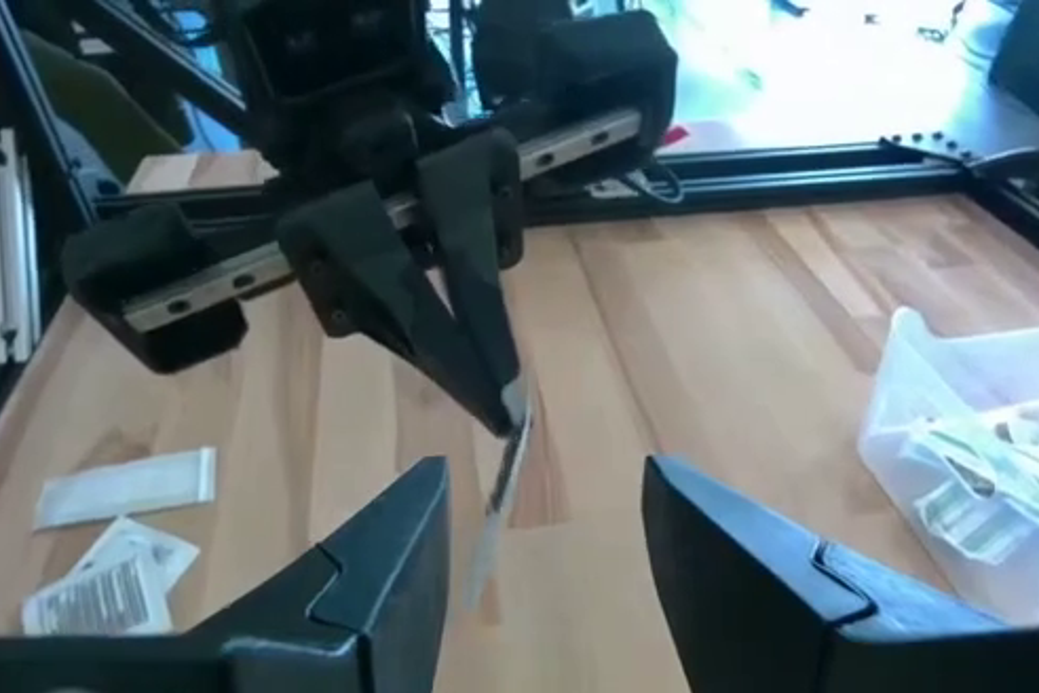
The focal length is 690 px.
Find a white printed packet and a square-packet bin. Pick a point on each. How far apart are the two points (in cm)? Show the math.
White printed packet: pixel (108, 601), depth ≈ 30.6 cm
Square-packet bin: pixel (1004, 381), depth ≈ 37.7 cm
Offset in the image plane ≈ 46.5 cm
Depth offset = 37.7 − 30.6 = 7.1 cm
Total distance = √(offset in the image plane² + depth offset²) = √(46.5² + 7.1²) = 47.0 cm
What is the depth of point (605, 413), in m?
0.40
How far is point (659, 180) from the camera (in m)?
0.57
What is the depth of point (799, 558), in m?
0.07
